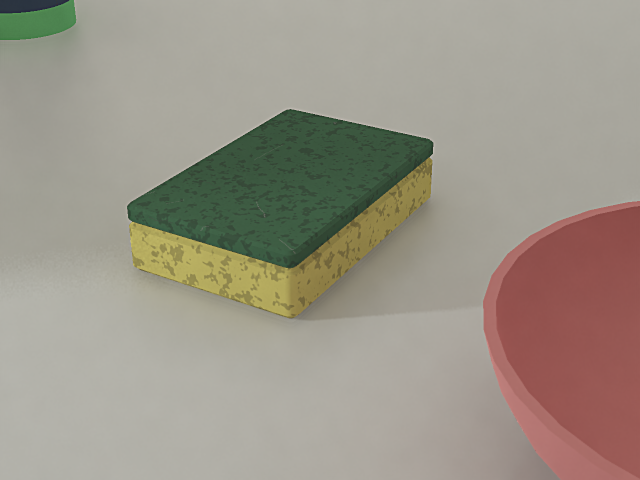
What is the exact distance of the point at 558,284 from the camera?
278 mm

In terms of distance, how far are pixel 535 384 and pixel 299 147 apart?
0.15m

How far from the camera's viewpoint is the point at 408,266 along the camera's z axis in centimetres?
34.4

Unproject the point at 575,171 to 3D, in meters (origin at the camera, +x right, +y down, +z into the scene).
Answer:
(0.103, -0.027, 0.410)

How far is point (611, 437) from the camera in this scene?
259 millimetres

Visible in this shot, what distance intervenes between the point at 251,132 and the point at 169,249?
74 mm

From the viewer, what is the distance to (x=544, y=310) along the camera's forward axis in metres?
0.27

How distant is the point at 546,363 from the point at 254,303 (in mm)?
97

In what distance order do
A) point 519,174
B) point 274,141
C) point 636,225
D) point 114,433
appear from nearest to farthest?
point 114,433, point 636,225, point 274,141, point 519,174

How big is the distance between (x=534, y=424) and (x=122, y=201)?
221 millimetres

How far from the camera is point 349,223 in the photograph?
333 mm

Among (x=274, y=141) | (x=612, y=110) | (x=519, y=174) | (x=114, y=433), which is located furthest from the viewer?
(x=612, y=110)

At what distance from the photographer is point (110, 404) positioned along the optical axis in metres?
0.28

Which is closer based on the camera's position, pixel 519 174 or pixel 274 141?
pixel 274 141

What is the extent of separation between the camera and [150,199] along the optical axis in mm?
334

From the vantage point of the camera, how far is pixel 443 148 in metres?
0.43

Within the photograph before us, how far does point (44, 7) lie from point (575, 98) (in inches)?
11.45

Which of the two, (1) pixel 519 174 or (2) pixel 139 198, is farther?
(1) pixel 519 174

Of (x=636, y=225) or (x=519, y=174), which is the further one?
(x=519, y=174)

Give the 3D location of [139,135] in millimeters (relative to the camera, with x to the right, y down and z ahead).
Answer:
(-79, -45, 445)

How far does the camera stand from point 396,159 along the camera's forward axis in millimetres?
361

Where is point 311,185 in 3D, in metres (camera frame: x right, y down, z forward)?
(-0.003, -0.018, 0.343)

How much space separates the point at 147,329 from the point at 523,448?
0.12 metres
